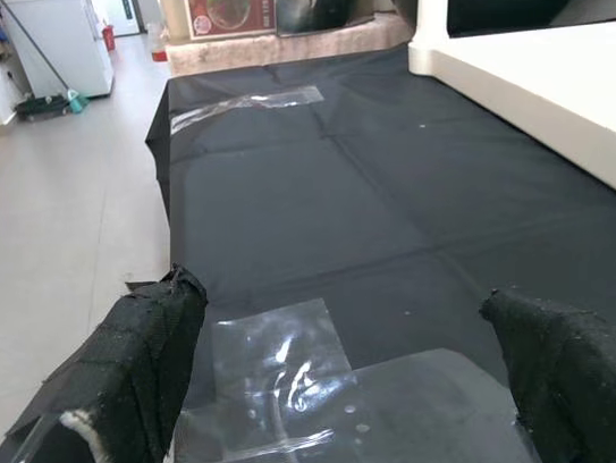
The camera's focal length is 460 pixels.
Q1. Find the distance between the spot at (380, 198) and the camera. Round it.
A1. 32 cm.

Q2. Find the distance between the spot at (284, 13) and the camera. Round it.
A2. 94 cm.

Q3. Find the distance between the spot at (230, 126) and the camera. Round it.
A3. 45 cm.

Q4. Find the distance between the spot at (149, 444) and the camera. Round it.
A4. 7 cm.

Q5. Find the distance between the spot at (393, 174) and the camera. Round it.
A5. 35 cm.

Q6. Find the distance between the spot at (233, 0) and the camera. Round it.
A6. 92 cm.

